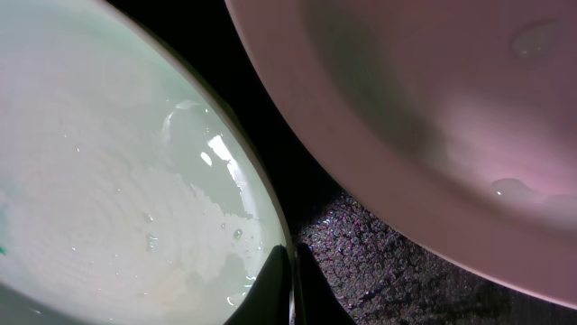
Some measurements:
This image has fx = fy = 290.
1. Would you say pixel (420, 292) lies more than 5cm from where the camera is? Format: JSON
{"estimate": true}
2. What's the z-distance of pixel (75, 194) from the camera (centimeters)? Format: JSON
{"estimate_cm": 10.9}
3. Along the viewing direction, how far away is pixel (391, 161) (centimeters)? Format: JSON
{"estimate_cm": 7.4}
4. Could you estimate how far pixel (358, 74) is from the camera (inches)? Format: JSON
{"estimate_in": 2.7}
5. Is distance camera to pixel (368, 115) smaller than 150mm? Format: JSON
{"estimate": true}
